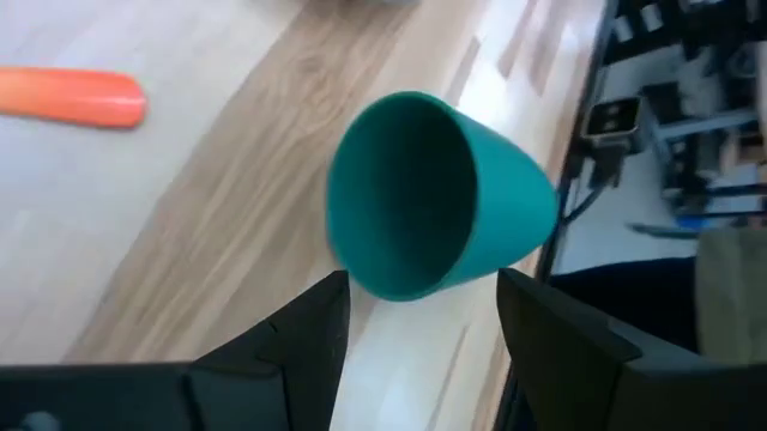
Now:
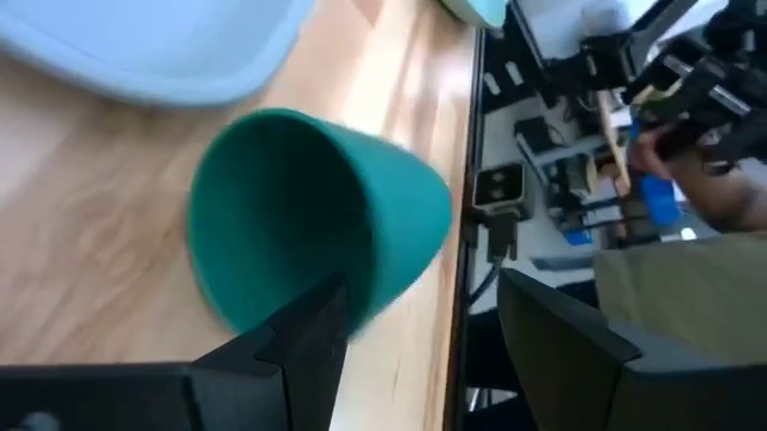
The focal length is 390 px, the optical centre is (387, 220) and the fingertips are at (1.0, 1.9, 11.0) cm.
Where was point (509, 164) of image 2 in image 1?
[627, 99]
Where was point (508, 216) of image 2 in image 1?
[617, 149]
